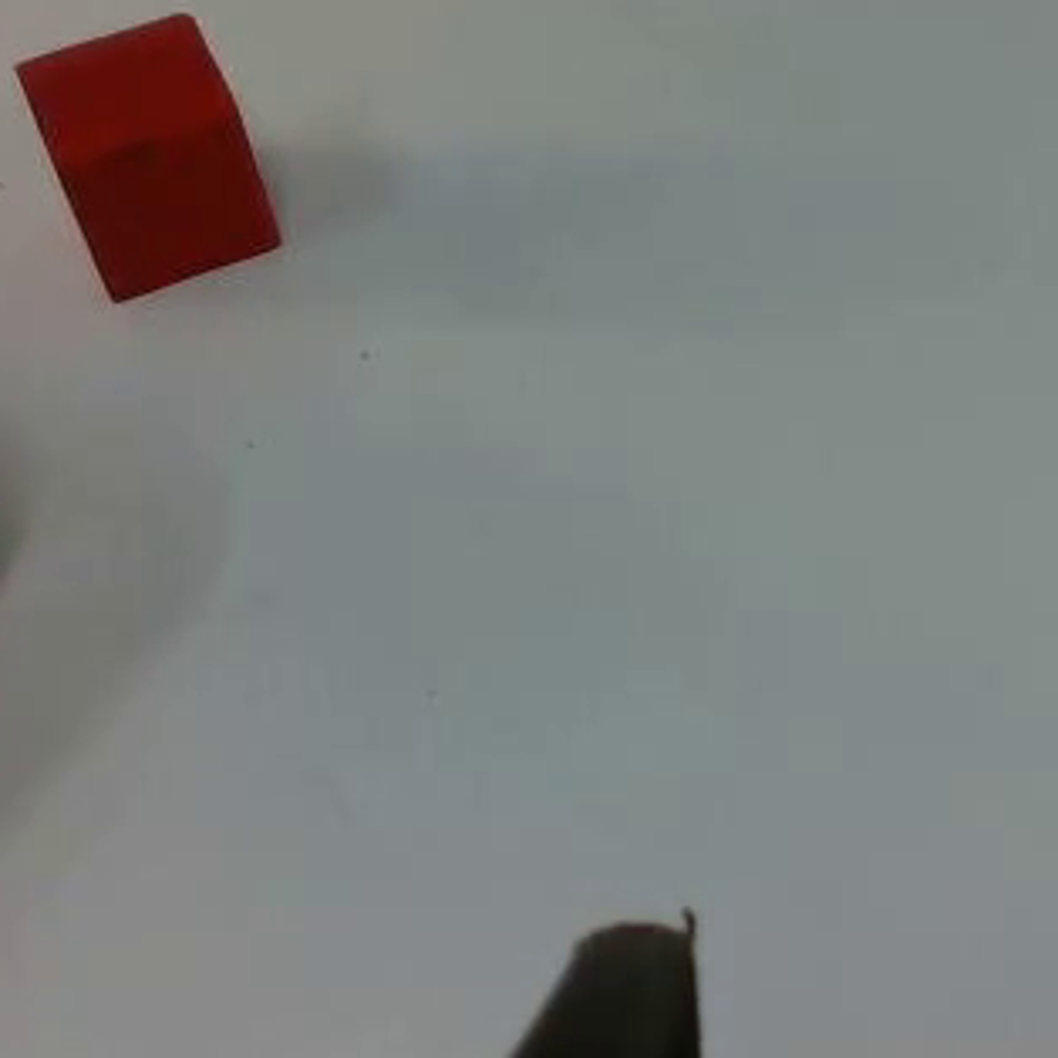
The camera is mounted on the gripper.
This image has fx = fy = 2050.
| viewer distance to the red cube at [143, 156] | 0.53 m |
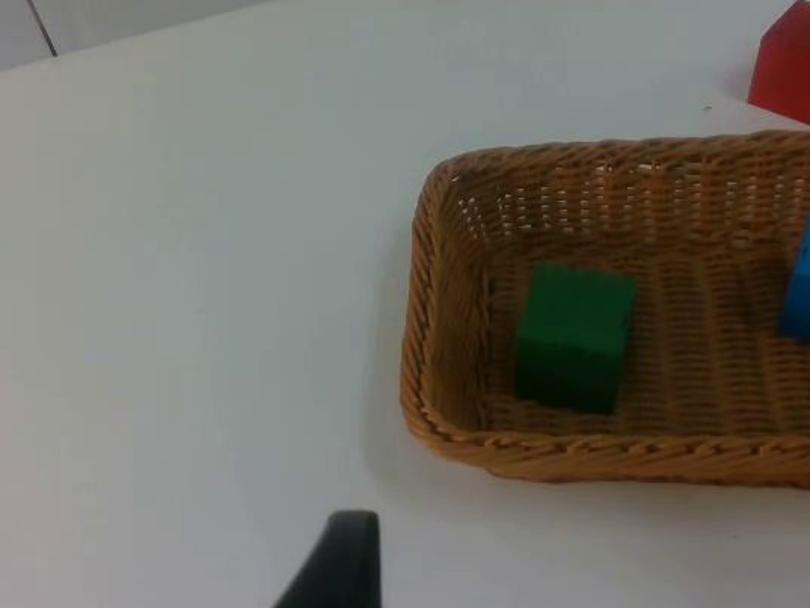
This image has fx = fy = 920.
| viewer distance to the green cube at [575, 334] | 0.42 m |
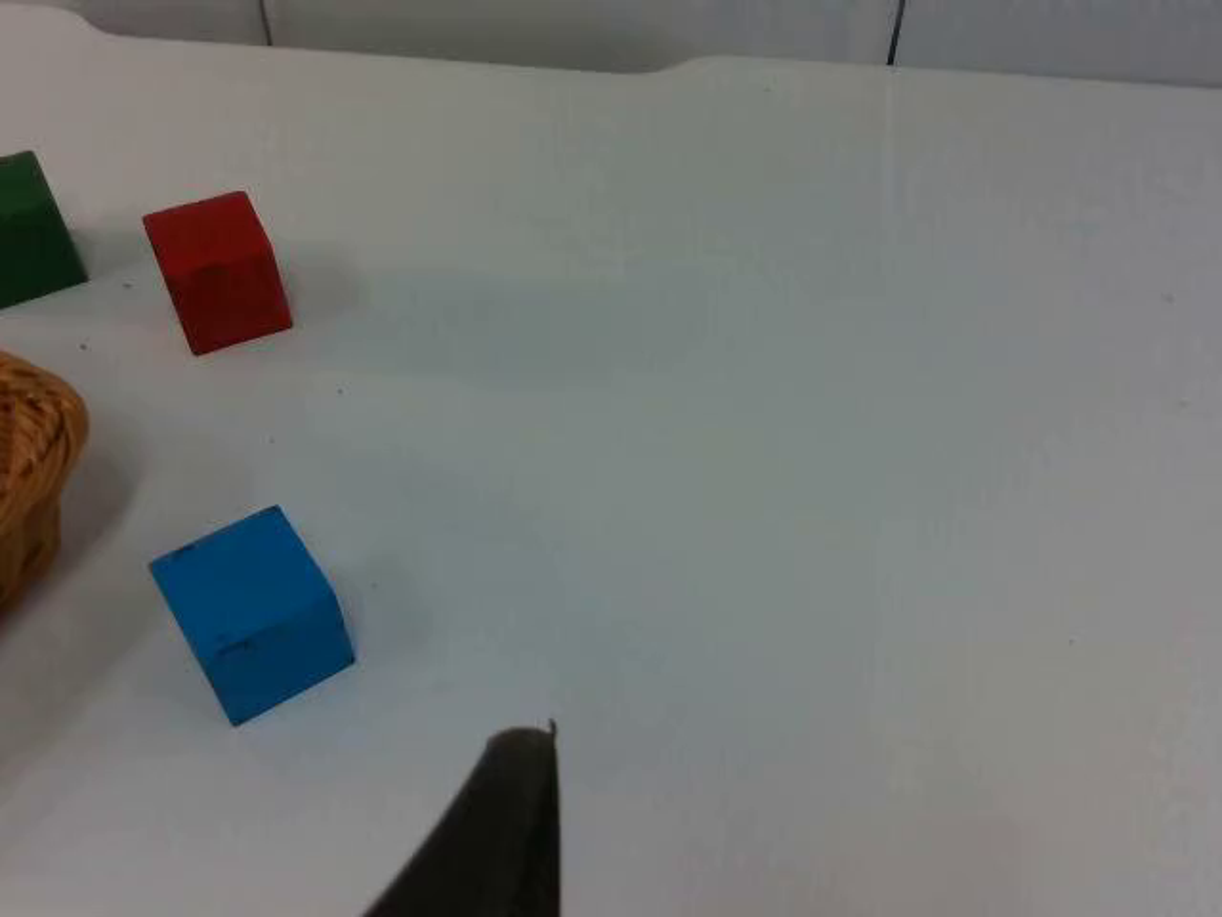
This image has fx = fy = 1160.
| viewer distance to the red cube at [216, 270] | 0.52 m |
